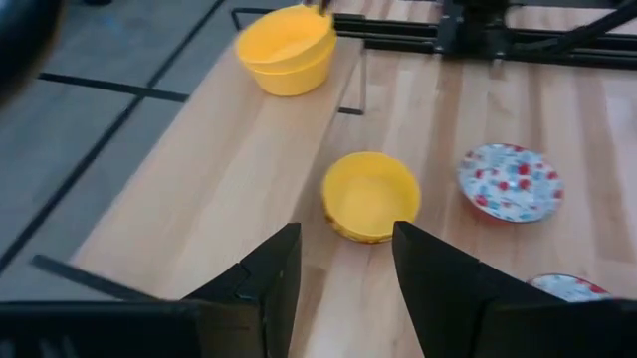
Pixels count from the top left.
[INFO] viewer distance to the point at (35,130): 77.3 inches
[INFO] distance between the point at (70,27) and the point at (323,75): 127.9 inches
[INFO] the point at (162,234) z-depth: 12.4 inches
[INFO] the point at (619,36)/the point at (70,27) farther from lens: the point at (70,27)
[INFO] measured distance the point at (619,36) to the point at (162,234): 31.5 inches
[INFO] extra depth of the point at (543,96) over the point at (323,75): 6.0 inches
[INFO] the point at (532,103) z-depth: 21.2 inches
[INFO] direct distance the point at (543,96)–the point at (532,103): 1.0 inches
